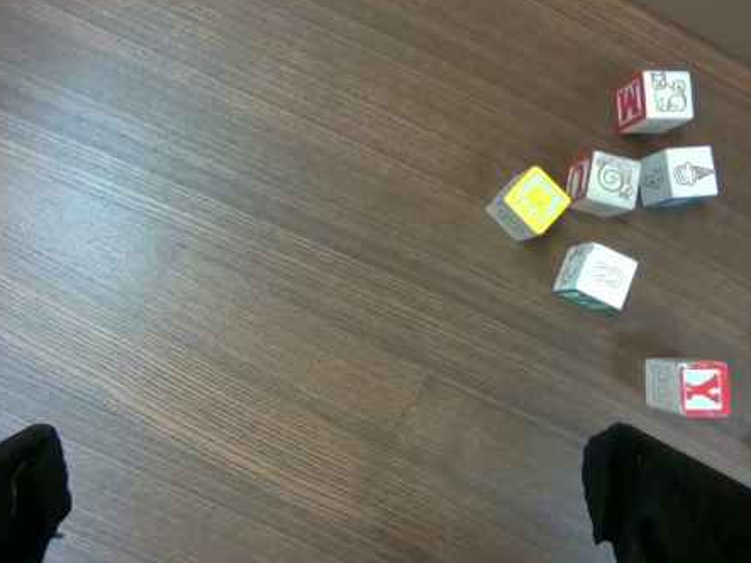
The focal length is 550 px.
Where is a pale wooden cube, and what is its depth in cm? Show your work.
Position in the image: (685, 382)
Edges: (687, 360), (687, 416)
Size in pixels = 416 - 360 = 56 px
Real size ≈ 3.1 cm
Depth = focal length × real size / size in pixels = 550 × 3.1 / 56 = 30.4 cm
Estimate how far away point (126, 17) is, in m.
0.337
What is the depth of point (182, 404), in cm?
31.4
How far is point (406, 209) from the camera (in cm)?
33.8
